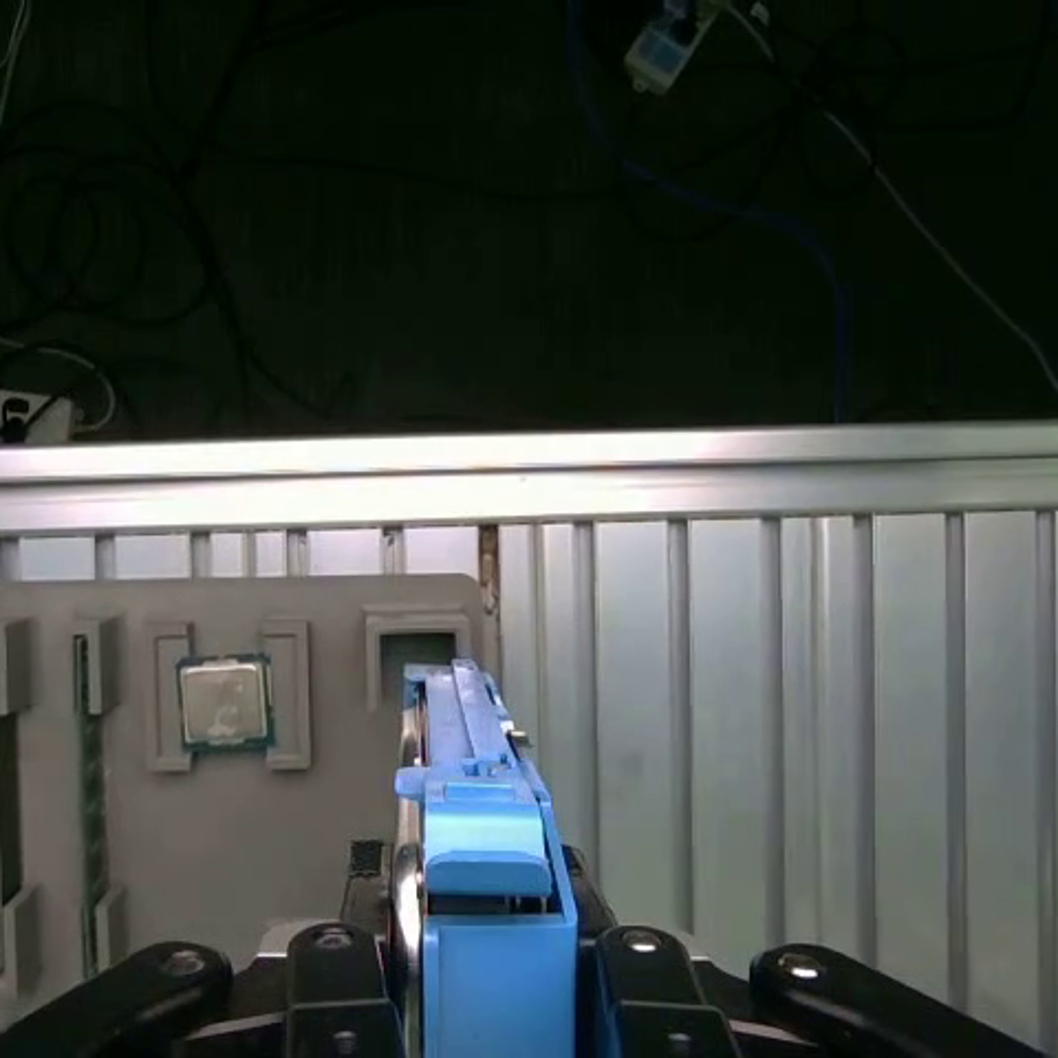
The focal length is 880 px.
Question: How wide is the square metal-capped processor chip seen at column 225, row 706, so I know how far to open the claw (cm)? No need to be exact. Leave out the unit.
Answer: 4

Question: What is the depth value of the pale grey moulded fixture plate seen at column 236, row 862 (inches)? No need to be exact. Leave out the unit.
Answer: 14

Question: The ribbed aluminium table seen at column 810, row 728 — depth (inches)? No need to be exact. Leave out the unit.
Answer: 15

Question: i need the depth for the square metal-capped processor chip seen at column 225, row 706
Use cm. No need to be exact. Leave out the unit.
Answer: 34

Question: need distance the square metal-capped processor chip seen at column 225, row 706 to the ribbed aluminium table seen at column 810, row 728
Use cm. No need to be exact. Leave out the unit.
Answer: 25

